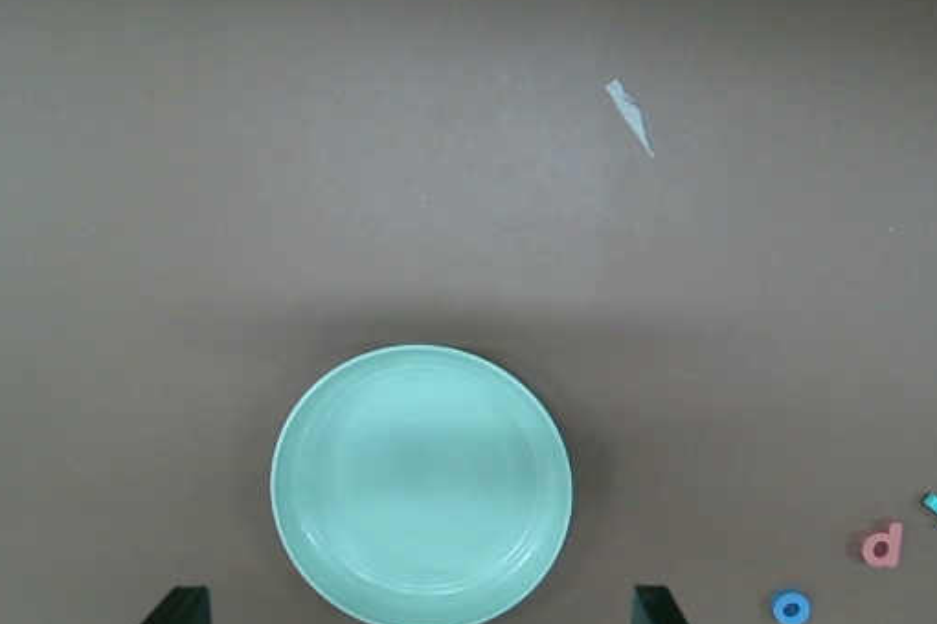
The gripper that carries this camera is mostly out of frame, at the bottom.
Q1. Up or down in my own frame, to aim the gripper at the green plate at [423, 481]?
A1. down

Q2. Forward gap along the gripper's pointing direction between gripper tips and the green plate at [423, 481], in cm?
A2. 31.8

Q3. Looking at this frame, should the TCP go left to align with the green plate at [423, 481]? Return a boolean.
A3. true

